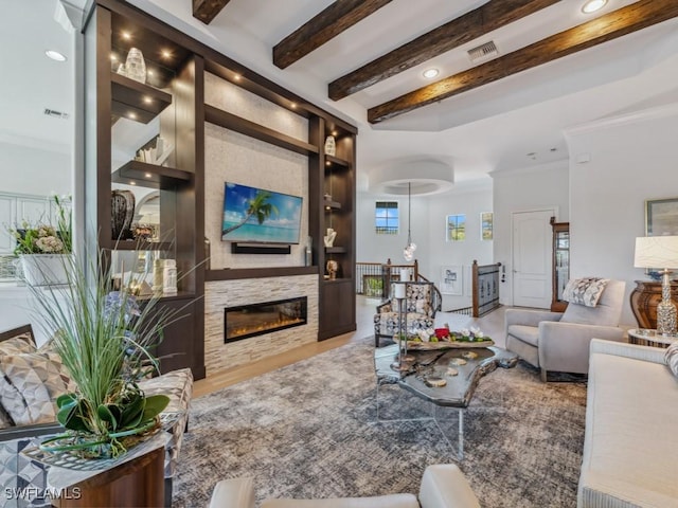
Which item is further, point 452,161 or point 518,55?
point 452,161

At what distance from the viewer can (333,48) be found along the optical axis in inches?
144

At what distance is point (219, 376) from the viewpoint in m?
3.31

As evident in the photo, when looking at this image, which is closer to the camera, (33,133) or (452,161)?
(33,133)

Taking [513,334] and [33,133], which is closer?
[513,334]

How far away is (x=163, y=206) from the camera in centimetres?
341

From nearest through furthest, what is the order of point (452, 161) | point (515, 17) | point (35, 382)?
point (35, 382)
point (515, 17)
point (452, 161)

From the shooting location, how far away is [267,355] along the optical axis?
3961mm

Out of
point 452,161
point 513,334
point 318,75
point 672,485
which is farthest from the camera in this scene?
point 452,161

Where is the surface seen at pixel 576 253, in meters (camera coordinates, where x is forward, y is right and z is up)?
(4.95, 3.70, 0.01)

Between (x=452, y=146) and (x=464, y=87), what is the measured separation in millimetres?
1862

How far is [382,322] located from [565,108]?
3.82 metres

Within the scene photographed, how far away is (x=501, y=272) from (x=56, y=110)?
8.80m

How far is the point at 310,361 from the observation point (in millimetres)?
3703

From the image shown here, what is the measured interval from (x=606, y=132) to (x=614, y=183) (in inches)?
30.2

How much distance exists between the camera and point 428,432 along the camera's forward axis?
2.21 metres

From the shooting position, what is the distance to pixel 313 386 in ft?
9.73

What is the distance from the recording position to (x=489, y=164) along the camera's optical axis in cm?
699

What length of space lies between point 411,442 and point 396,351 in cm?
77

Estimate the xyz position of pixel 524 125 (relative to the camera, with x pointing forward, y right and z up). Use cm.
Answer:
(491, 286, 198)

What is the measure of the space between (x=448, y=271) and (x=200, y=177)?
9.16m

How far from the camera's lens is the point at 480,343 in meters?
2.76

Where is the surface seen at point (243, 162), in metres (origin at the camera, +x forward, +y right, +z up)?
(3.89, -1.17, 1.12)
